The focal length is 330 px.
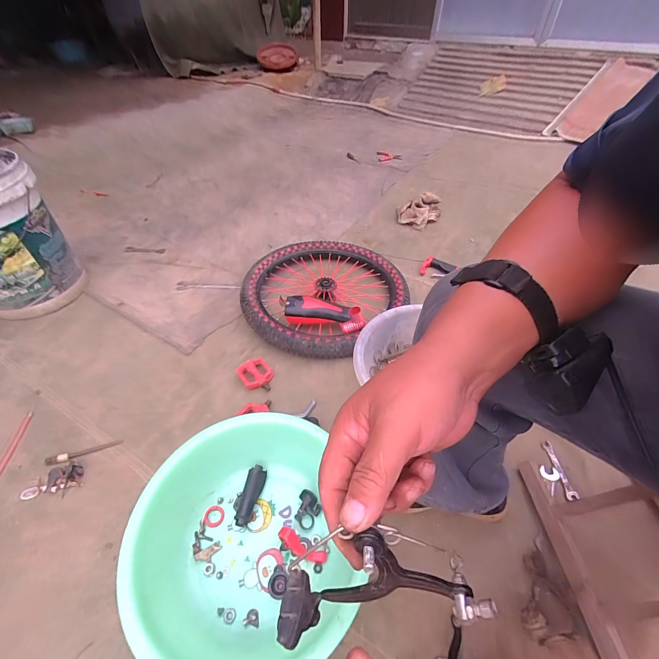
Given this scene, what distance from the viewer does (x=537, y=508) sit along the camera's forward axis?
0.601 meters

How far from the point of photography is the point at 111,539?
570 millimetres

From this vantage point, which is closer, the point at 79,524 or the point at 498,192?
the point at 79,524

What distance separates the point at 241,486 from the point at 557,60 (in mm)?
2487

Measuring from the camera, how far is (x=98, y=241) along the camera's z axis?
1216mm

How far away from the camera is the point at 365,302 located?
3.162 ft

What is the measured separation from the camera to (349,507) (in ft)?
0.603

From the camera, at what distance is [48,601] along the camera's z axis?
0.513 m

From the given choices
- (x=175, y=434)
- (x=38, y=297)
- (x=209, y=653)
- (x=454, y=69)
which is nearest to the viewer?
(x=209, y=653)

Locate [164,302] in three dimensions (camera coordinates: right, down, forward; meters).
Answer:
(-0.504, -0.081, 1.009)

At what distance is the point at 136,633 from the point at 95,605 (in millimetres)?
166

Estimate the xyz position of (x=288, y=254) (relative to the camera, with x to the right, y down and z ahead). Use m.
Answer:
(-0.137, -0.250, 1.100)

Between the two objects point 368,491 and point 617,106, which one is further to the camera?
point 617,106

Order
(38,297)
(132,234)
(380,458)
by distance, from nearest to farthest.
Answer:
(380,458)
(38,297)
(132,234)

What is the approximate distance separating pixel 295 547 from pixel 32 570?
43.0 cm

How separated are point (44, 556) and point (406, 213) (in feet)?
4.425

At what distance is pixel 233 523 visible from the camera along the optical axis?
1.946 ft

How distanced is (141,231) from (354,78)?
1863 mm

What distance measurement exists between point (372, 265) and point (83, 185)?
1.355m

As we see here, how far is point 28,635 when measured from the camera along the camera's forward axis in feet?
1.594

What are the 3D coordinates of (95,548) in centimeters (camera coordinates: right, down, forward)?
(-39.6, 37.2, 56.1)

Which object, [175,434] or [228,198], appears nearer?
[175,434]

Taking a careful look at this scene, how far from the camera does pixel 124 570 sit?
46.0 centimetres
